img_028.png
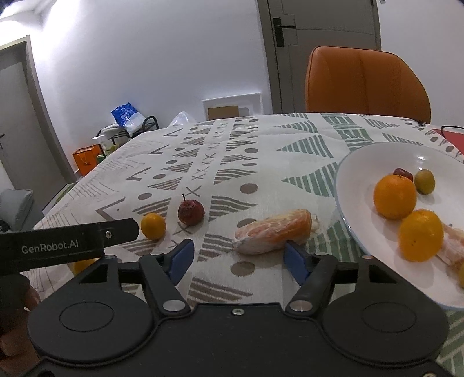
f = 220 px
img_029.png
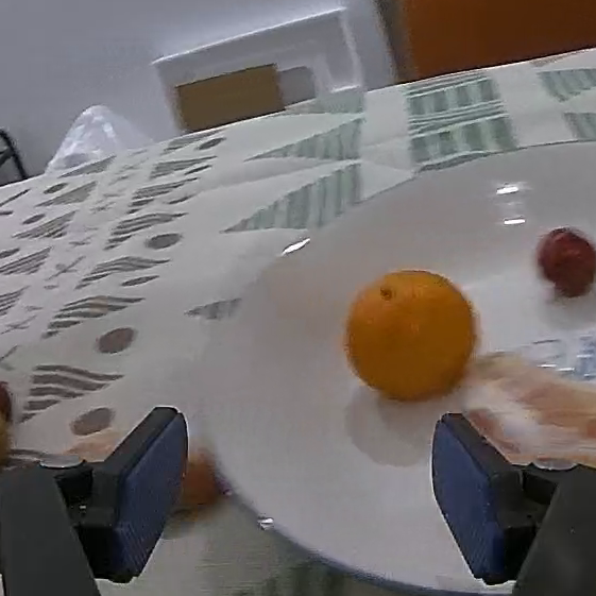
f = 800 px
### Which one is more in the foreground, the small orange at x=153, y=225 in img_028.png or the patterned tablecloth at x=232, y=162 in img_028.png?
small orange

